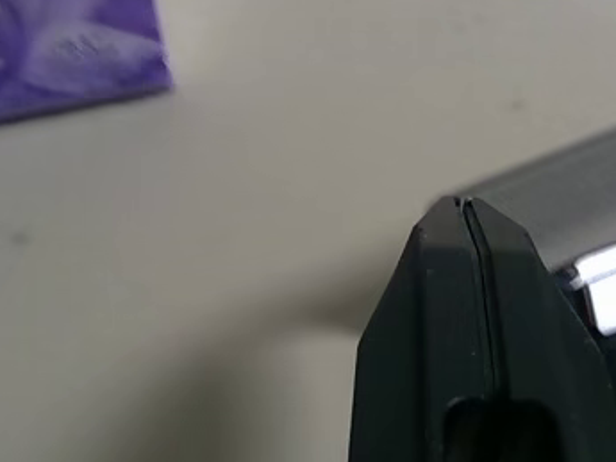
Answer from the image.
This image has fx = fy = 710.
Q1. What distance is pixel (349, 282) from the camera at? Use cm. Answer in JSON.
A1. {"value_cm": 18.5}

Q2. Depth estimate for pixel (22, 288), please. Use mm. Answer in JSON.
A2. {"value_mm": 186}

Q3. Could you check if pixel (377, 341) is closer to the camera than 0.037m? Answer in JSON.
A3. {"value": false}

